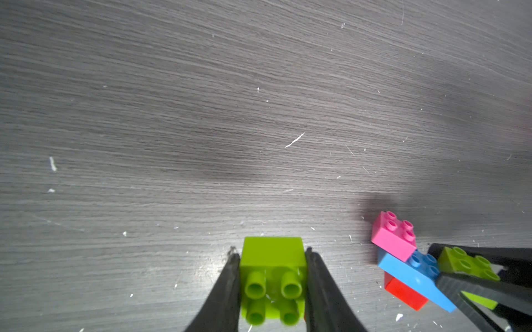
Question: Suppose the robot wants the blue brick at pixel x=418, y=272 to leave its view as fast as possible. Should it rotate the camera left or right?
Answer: Left

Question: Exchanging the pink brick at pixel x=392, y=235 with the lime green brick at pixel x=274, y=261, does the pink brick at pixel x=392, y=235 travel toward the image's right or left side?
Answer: Left

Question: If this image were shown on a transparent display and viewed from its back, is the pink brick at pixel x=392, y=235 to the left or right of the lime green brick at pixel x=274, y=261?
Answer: Left

